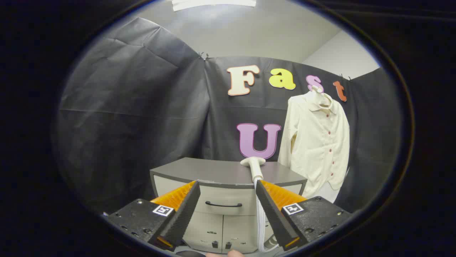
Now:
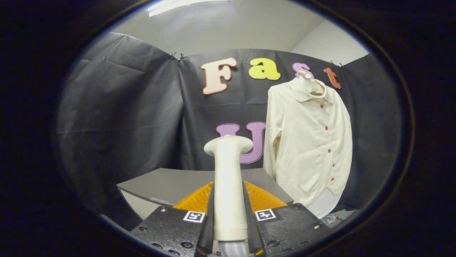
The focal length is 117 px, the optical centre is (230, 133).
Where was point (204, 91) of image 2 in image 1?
[229, 92]
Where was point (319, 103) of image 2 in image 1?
[325, 113]
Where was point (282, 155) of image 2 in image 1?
[296, 149]
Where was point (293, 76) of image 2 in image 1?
[306, 88]
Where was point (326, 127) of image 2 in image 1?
[329, 132]
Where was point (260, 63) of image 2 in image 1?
[279, 73]
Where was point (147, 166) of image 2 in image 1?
[172, 155]
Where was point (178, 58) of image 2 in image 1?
[204, 58]
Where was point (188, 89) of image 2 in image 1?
[212, 89]
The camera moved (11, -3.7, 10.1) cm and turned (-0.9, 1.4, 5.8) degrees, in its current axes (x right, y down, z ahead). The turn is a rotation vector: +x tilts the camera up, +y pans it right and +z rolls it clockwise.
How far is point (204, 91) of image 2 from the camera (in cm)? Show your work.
Match in image 1: (229, 92)
Lens distortion: too large to triangulate
Estimated depth: about 73.7 cm
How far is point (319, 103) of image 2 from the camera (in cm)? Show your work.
Match in image 1: (325, 113)
Lens distortion: too large to triangulate
Estimated depth: about 34.8 cm
